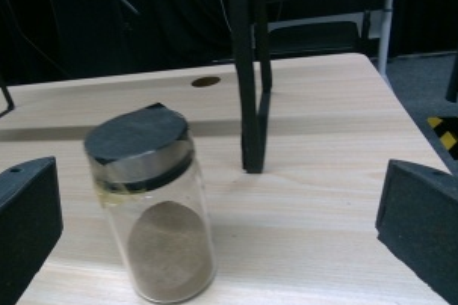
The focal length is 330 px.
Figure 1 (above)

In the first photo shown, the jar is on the left.
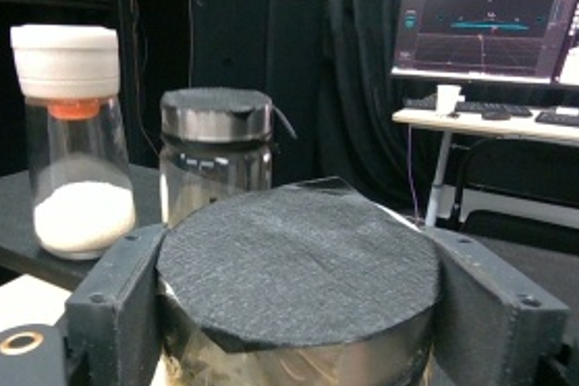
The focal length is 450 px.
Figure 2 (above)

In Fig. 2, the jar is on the left.
